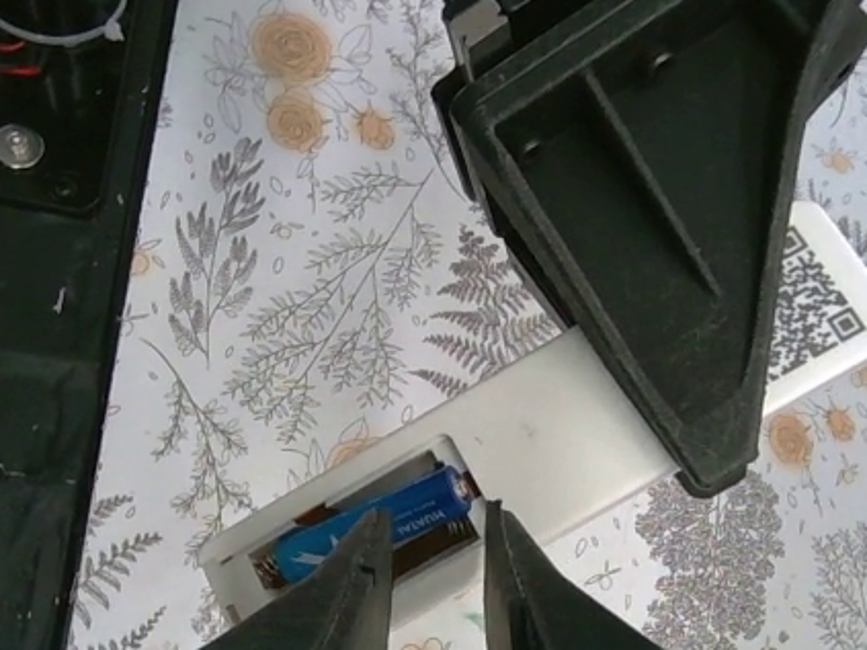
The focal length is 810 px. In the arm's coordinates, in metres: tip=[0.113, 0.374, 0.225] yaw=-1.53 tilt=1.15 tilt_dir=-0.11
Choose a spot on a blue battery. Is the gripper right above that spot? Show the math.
Blue battery: pixel (433, 501)
Spot straight below the gripper: (417, 534)
Offset right in the picture ≈ 0.002 m
Offset up in the picture ≈ 0.007 m
Picture right, in the arm's axes = (cos(yaw), sin(yaw)) = (cos(-1.53), sin(-1.53)) = (0.041, -0.999)
Picture up, in the arm's axes = (-sin(yaw), cos(yaw)) = (0.999, 0.041)
Move = offset right · picture right + offset up · picture up = 0.002 · (0.041, -0.999) + 0.007 · (0.999, 0.041) = (0.007, -0.002) m
Target = tip + move = (0.113, 0.374) + (0.007, -0.002) = (0.120, 0.372) m
Length of the move = √(0.007² + (-0.002)²) = 0.007 m
Lined up (within 0.02 m)? 0.007 < 0.02, so yes
